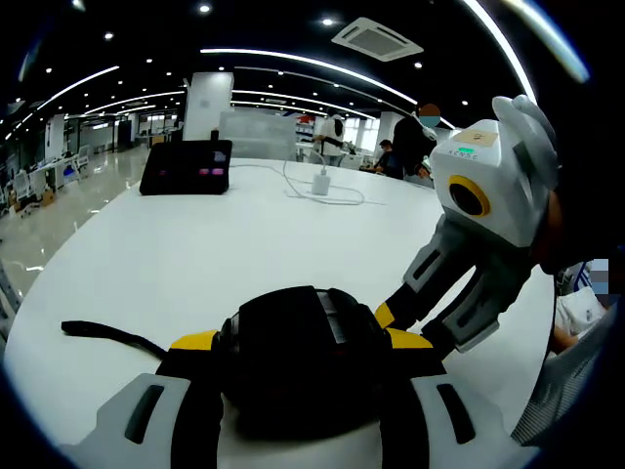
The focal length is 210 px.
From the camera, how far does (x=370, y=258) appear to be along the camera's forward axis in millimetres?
297

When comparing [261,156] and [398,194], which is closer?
[398,194]

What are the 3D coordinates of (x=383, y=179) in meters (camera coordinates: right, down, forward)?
(0.437, -0.338, 1.113)

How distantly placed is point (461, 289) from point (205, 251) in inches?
14.77

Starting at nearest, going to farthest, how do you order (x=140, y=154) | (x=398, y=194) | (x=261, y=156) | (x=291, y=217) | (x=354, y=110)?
(x=291, y=217)
(x=398, y=194)
(x=261, y=156)
(x=140, y=154)
(x=354, y=110)

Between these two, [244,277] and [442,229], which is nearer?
[442,229]

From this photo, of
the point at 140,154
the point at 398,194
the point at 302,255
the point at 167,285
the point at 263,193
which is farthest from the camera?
the point at 140,154

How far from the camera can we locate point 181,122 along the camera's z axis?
3626 millimetres

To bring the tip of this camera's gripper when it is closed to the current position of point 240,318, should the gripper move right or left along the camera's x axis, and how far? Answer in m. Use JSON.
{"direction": "left", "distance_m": 0.034}

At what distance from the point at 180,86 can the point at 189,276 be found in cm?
581.0

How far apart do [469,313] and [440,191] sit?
78 mm

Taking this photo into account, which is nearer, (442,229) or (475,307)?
(475,307)

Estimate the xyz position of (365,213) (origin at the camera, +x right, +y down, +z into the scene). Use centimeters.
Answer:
(13.9, -5.8, 48.3)

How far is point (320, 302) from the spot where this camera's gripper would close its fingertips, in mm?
42

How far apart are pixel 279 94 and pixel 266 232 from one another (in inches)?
239.07

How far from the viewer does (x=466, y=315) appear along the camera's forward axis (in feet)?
0.300

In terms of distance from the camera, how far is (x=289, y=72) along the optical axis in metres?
3.540

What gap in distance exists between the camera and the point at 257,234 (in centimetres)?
30.3

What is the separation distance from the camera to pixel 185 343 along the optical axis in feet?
0.265

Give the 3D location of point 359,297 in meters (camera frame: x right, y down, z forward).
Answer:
(0.058, 0.067, 0.218)

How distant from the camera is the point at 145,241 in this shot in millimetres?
230

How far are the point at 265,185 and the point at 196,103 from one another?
4.568 m

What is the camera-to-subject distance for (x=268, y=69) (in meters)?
3.413

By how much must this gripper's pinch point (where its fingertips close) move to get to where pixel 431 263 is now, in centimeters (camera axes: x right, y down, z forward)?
(8.8, -3.9, 1.8)

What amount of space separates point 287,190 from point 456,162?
1.607 feet

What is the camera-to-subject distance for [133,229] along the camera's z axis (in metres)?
0.250

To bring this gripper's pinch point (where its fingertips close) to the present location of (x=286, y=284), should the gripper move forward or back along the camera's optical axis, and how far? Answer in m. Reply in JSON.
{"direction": "forward", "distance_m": 0.104}
